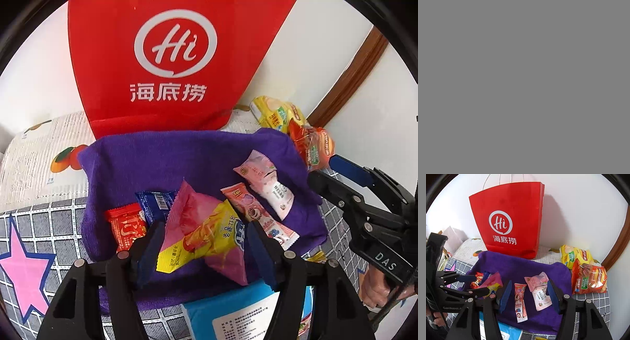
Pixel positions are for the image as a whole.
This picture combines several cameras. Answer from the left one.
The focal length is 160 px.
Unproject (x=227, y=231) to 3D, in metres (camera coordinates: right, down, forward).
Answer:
(0.019, 0.044, 0.137)

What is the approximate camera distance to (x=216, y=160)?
245 millimetres

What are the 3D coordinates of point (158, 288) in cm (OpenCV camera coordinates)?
(-5.4, 12.1, 14.7)

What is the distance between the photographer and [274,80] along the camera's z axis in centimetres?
32.8

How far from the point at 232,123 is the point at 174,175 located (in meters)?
0.18

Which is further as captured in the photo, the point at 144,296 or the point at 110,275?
the point at 144,296

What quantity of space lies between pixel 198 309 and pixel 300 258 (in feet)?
0.33

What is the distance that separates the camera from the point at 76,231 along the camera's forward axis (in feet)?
0.48

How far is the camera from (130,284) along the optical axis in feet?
0.19

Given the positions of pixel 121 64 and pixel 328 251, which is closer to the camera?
pixel 121 64

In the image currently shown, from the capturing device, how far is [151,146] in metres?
0.20

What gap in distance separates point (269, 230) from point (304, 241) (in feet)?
0.29

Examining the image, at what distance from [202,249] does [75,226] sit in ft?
0.54

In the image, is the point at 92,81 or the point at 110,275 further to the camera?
the point at 92,81

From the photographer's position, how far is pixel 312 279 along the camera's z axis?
2.32 inches

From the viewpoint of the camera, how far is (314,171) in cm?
11.2

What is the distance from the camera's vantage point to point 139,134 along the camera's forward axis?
19.6cm
